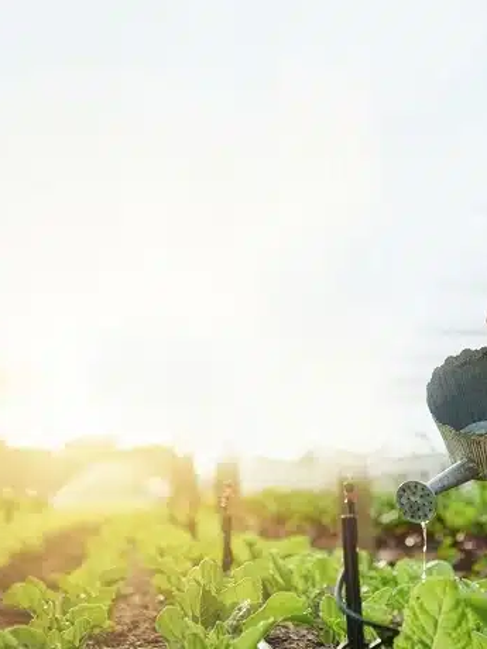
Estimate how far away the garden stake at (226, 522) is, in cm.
395.0
